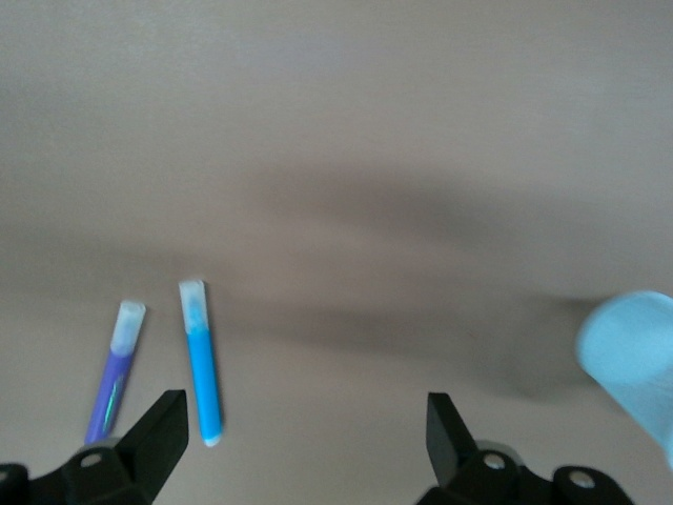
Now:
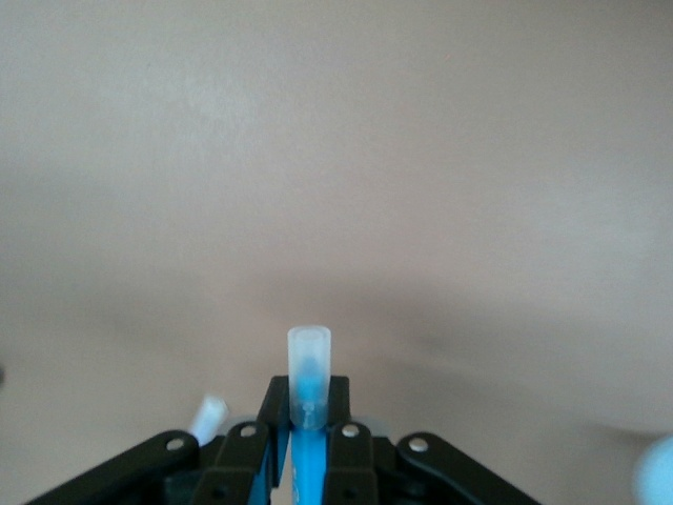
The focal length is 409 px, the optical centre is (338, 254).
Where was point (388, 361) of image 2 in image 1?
[318, 250]
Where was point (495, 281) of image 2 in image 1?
[432, 147]
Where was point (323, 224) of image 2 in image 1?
[218, 95]
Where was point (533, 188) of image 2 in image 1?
[473, 23]
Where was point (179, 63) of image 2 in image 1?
out of view
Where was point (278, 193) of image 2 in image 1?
[155, 59]
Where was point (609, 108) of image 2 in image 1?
out of view
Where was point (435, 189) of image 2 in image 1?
[350, 36]
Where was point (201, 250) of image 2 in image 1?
[79, 143]
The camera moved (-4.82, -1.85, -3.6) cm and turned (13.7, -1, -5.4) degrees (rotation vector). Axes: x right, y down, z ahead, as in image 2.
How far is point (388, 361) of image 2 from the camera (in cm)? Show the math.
Match in image 1: (318, 250)
Lens distortion: small
Corrected for the turn = (318, 250) rotated by (-13.7, 1, 5.4) degrees = (321, 348)
Disparity in x = 321 - 388 = -67 px
Pixels from centre = 321 - 338 = -17 px
Depth = (focal length · move right - pixels from centre · move ahead) / disparity = (409 · (-4.82) - (-17) · (-3.6)) / (-67) = (-1971.38 - 61.2) / (-67) = -2032.58 / (-67) = 30.3 cm
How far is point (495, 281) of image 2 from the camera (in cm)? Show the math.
Match in image 1: (432, 147)
Lens distortion: small
Corrected for the turn = (432, 147) rotated by (-13.7, 1, 5.4) degrees = (441, 256)
Disparity in x = 441 - 495 = -54 px
Pixels from centre = 441 - 338 = 103 px
Depth = (focal length · move right - pixels from centre · move ahead) / disparity = (409 · (-4.82) - 103 · (-3.6)) / (-54) = (-1971.38 - (-370.8)) / (-54) = -1600.58 / (-54) = 29.6 cm
